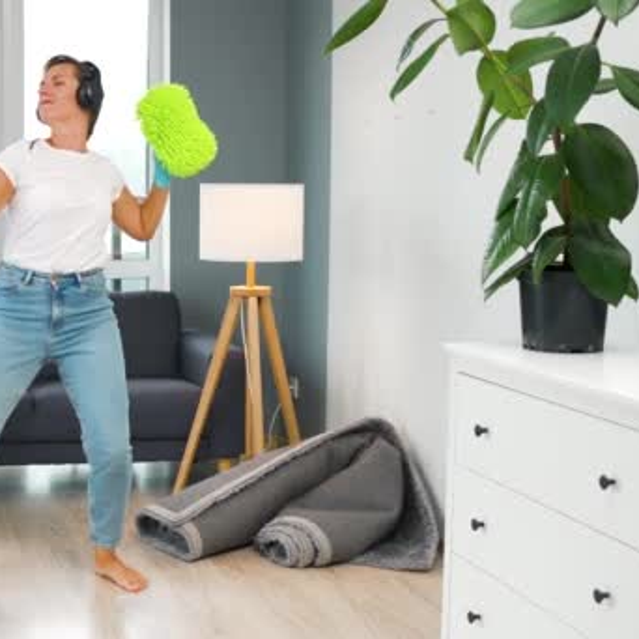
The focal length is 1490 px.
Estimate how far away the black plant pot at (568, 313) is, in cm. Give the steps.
Edges: (562, 262), (562, 352)
Actual span ≈ 17.9 cm
Span in the image = 352 - 262 = 90 px
Depth = focal length × actual span / span in the image = 1490 × 17.9 / 90 = 296.3 cm
